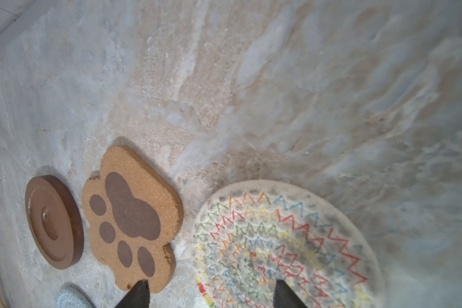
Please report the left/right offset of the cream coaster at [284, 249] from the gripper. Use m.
Right: 0.044 m
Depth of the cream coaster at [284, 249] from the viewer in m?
0.107 m
